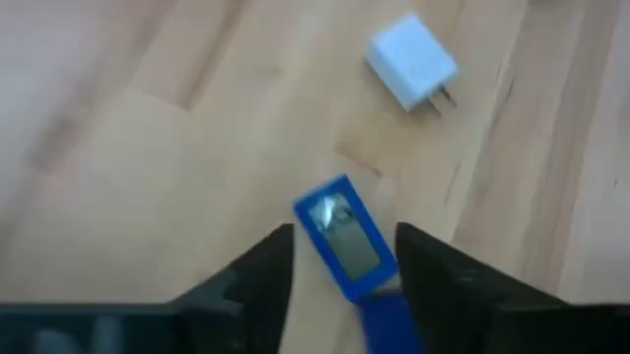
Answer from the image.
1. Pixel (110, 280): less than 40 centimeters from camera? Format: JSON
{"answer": true}
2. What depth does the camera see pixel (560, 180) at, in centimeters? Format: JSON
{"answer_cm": 21.4}
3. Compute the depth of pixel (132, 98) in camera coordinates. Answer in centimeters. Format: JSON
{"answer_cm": 18.5}
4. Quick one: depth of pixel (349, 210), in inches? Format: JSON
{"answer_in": 7.0}
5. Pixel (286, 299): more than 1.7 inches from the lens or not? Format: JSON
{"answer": true}
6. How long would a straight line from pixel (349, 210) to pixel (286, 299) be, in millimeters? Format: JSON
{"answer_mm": 94}
